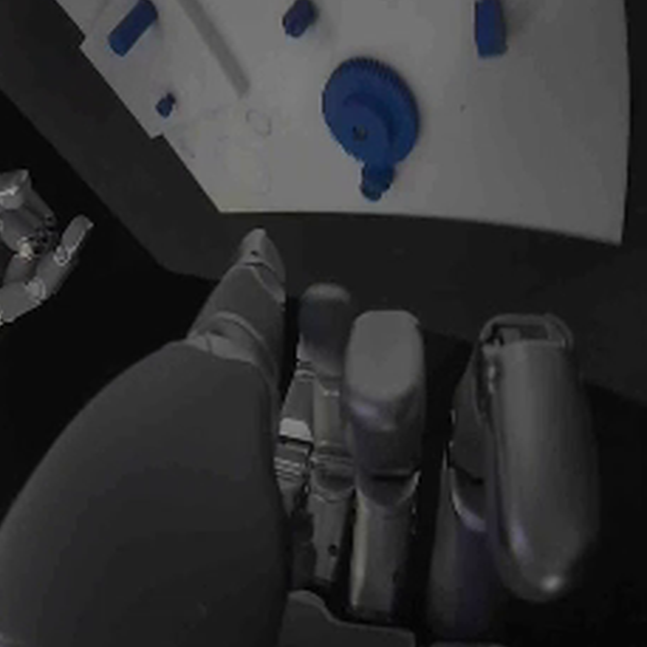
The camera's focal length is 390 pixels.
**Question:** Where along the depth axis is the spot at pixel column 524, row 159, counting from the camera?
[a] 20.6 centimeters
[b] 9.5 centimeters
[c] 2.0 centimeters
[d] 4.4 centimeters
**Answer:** a

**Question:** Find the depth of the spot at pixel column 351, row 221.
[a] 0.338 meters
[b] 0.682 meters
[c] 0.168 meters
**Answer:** a

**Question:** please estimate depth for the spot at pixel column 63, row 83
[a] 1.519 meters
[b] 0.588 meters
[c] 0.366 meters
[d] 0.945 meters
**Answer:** c

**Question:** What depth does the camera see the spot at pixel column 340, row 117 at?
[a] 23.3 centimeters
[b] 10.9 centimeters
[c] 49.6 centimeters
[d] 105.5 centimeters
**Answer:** a

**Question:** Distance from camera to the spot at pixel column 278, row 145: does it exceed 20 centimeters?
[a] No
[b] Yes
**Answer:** b

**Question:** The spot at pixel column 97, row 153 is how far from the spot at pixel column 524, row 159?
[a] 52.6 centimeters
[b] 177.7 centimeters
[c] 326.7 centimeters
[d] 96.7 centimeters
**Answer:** a

